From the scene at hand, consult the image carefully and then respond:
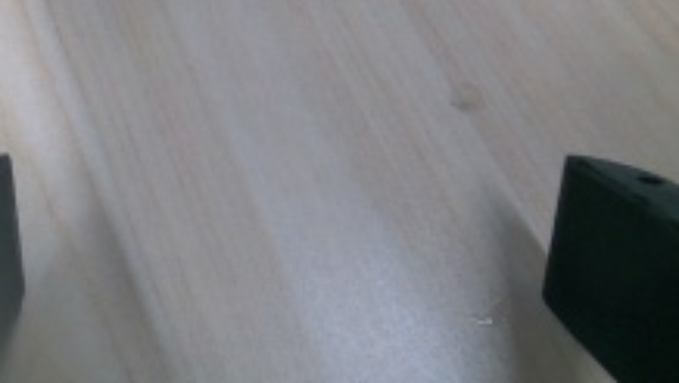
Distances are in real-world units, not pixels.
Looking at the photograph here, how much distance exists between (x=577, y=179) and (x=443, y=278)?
1.11 inches

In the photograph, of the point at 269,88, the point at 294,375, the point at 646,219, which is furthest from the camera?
the point at 269,88

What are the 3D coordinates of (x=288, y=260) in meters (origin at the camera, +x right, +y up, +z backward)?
(-0.008, -0.010, -0.105)

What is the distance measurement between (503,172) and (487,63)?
2.2 cm

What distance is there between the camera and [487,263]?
11.0 centimetres

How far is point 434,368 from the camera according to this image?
0.10m

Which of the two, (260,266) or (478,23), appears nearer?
(260,266)

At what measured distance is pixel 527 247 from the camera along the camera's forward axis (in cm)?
11.2

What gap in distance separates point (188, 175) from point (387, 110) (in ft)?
0.12

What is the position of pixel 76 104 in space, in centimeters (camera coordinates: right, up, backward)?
(-4.6, 1.5, -11.1)

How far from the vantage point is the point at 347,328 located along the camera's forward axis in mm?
102

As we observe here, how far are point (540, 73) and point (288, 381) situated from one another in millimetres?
71

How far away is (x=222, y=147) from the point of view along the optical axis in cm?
11.2

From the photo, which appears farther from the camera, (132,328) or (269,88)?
(269,88)

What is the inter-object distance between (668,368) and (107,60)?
0.09m

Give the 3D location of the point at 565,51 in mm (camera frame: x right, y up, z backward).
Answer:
(40, 26, -131)

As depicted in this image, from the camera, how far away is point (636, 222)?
7.9cm

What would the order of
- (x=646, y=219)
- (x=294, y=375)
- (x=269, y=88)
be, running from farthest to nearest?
1. (x=269, y=88)
2. (x=294, y=375)
3. (x=646, y=219)

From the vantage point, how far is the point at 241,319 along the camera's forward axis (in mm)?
100

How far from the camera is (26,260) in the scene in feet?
0.32

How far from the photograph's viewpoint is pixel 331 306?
0.10 m
